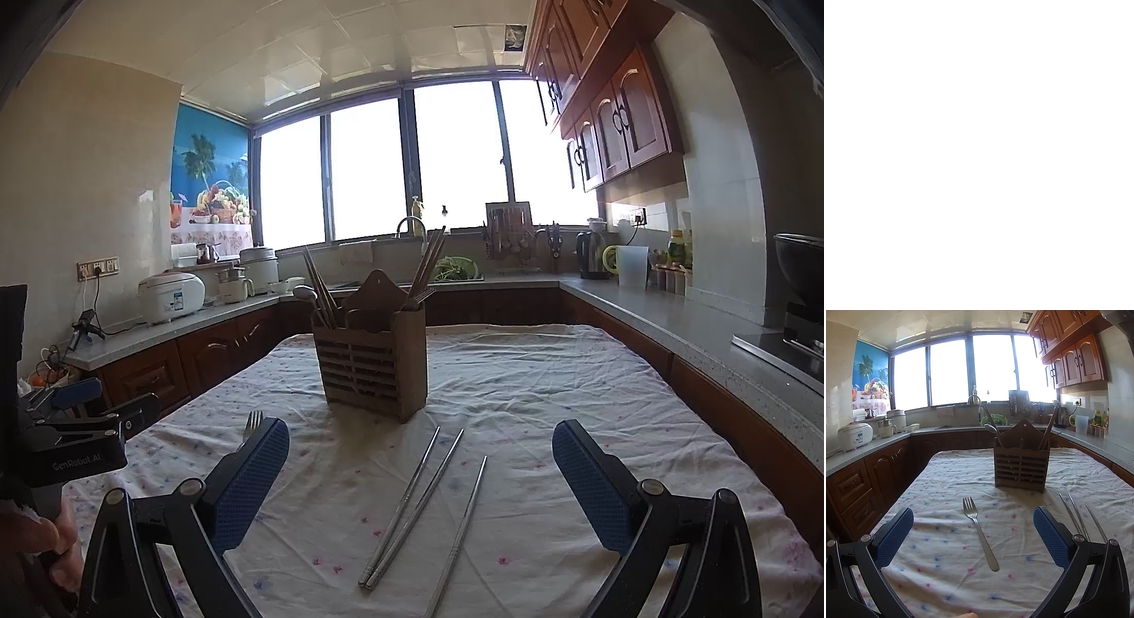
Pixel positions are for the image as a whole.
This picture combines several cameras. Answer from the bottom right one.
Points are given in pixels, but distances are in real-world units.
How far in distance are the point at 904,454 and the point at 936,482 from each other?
1.080m

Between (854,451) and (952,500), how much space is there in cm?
105.3

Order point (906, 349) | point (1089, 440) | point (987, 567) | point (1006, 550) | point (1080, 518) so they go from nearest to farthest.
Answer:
point (987, 567) < point (1006, 550) < point (1080, 518) < point (1089, 440) < point (906, 349)

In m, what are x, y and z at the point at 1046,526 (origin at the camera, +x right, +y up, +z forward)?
(0.046, -0.043, 0.088)

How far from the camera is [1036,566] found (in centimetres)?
16.9

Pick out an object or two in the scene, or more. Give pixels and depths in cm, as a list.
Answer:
- flat steel fork (979, 530): 25.3 cm

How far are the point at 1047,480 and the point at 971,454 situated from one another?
0.371m

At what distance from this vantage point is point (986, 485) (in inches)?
16.35

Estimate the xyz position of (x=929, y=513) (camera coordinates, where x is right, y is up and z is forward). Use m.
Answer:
(-0.114, -0.110, 0.303)

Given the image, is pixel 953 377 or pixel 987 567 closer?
pixel 987 567

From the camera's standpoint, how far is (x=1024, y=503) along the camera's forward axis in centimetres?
32.8

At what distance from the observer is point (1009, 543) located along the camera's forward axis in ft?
0.723

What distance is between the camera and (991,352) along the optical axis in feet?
5.603

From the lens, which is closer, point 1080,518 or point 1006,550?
point 1006,550

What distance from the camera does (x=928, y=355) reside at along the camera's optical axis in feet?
5.636

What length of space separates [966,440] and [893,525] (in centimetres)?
137.8

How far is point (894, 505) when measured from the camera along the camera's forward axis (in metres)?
0.325

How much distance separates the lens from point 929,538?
0.232 m
